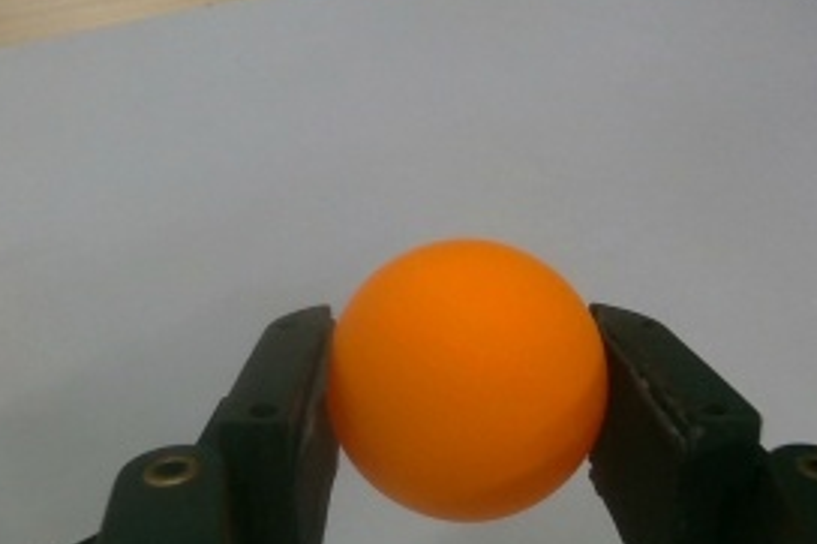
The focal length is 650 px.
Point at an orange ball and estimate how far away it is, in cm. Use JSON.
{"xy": [470, 368], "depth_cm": 6.9}
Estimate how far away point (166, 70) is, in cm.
29.8
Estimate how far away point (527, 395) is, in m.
0.07
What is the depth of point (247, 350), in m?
0.23
